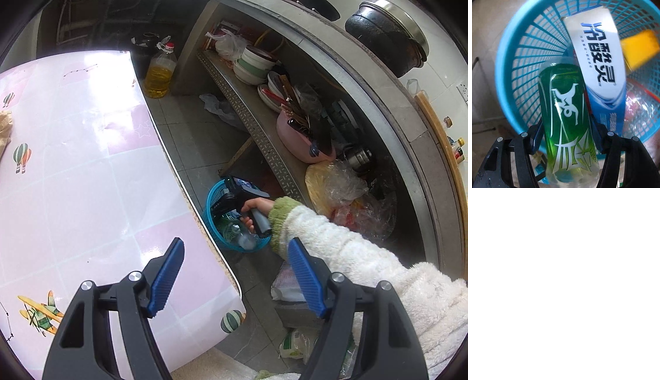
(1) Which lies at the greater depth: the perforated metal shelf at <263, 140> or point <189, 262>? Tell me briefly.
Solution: The perforated metal shelf at <263, 140> is the more distant one.
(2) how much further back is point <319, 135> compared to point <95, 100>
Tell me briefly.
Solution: I'd say 13.9 inches.
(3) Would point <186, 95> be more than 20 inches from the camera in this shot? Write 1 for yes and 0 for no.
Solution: 1
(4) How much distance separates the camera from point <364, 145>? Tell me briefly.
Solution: About 24.8 inches from the camera.
